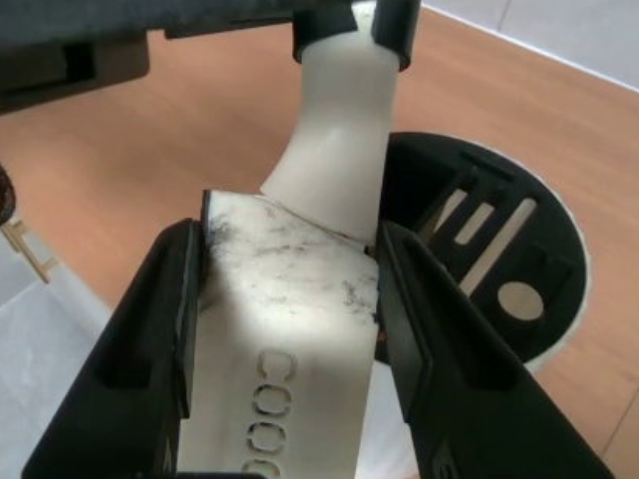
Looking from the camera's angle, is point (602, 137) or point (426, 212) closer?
point (426, 212)

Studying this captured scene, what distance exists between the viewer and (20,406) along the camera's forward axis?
4.080 ft

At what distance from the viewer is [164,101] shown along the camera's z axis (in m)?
0.65

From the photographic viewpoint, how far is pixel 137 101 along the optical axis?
25.38 inches

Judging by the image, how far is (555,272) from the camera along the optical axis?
0.850 ft

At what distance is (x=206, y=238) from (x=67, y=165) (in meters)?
0.54

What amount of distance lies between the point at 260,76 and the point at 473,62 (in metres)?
0.29

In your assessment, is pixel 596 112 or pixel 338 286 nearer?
pixel 338 286

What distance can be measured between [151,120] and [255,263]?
562 millimetres

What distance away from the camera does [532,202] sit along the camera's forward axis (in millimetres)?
285

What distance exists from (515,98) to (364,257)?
62.1 centimetres

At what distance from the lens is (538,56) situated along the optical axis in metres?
0.71

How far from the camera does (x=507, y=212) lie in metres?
0.28

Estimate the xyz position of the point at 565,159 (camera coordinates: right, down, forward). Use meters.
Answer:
(0.273, -0.090, 0.614)

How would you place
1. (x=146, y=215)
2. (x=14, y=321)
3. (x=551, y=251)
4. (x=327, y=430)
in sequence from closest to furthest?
(x=327, y=430) → (x=551, y=251) → (x=146, y=215) → (x=14, y=321)

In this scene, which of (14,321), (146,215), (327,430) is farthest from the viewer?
(14,321)

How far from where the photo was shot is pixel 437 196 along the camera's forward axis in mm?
290

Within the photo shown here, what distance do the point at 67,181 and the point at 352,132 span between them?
0.53 meters

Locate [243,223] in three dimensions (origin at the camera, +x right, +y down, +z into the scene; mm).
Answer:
(-19, -4, 126)

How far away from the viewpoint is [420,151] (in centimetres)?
29.7

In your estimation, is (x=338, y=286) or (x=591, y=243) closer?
(x=338, y=286)

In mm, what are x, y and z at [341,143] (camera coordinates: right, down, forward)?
(5, -23, 127)
